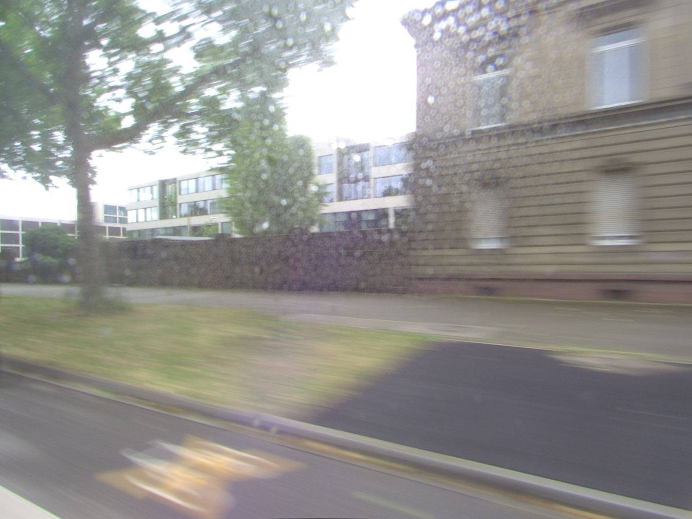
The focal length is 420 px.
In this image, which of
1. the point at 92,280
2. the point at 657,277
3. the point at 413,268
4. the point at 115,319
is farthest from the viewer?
the point at 413,268

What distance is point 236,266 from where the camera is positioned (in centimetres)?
1984

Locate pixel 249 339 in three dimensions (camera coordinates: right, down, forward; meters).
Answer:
(-1.74, 1.38, 7.48)

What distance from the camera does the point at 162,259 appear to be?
22.5 meters

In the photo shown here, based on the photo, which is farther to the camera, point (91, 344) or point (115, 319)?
point (115, 319)

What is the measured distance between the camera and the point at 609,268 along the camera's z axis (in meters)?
12.7

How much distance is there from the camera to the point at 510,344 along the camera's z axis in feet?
24.4

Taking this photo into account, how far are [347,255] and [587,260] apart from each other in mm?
8067

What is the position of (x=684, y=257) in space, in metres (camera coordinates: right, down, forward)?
(8.96, -0.03, 11.88)

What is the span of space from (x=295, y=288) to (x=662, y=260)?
12291 mm

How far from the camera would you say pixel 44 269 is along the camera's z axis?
2847 cm

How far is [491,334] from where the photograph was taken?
8190 millimetres

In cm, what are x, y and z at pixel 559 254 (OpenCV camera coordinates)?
(643, -14, 1332)

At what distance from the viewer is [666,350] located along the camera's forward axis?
686 centimetres

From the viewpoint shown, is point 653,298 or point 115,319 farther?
point 653,298

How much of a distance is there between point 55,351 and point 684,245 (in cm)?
1482

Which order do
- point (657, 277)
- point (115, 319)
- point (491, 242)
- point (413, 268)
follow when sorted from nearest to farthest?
point (115, 319)
point (657, 277)
point (491, 242)
point (413, 268)

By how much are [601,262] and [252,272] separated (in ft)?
43.9

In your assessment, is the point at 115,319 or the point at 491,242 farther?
the point at 491,242

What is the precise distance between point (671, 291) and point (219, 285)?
16.9 metres

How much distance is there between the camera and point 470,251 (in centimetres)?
1460

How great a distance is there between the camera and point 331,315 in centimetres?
1081

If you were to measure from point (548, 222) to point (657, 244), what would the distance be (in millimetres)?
2726
